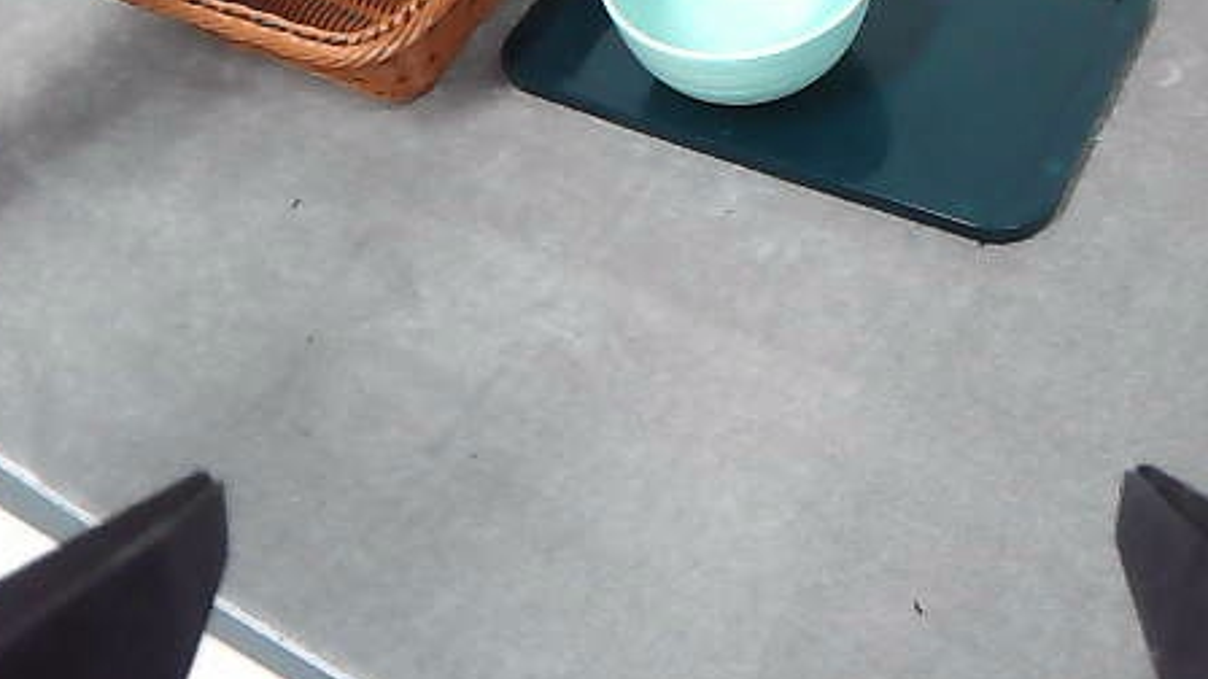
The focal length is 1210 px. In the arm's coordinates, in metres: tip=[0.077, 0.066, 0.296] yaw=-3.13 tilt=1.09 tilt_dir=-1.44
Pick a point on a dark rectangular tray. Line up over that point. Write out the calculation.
Dark rectangular tray: pixel (958, 114)
Where the gripper would land: below the picture
Error right in the picture ≈ 0.066 m
Error up in the picture ≈ 0.313 m
Picture right, in the arm's axes = (cos(yaw), sin(yaw)) = (cos(-3.13), sin(-3.13)) = (-1.000, -0.012)
Picture up, in the arm's axes = (-sin(yaw), cos(yaw)) = (0.012, -1.000)
Move = error right × picture right + error up × picture up = 0.066 × (-1.000, -0.012) + 0.313 × (0.012, -1.000) = (-0.062, -0.314) m
Target = tip + move = (0.077, 0.066) + (-0.062, -0.314) = (0.015, -0.248) m
Distance to move = √((-0.062)² + (-0.314)²) = 0.320 m
Lined up already (within 0.02 m)? 0.320 ≥ 0.02, so no
